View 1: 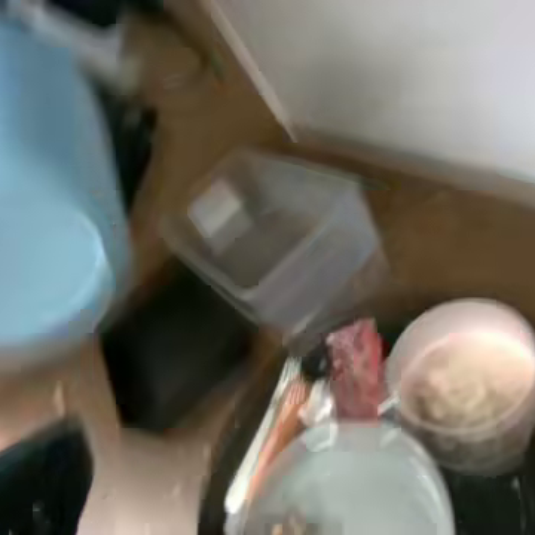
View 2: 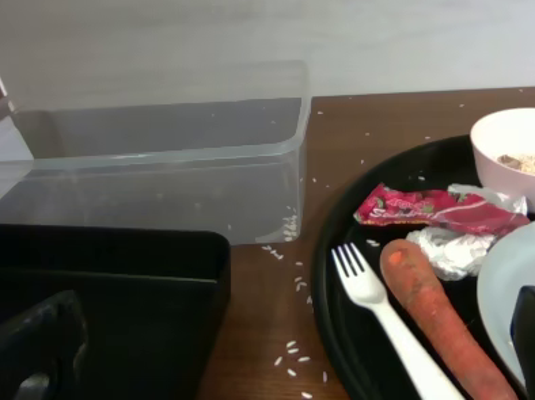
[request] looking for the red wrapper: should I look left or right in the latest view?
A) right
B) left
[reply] A)
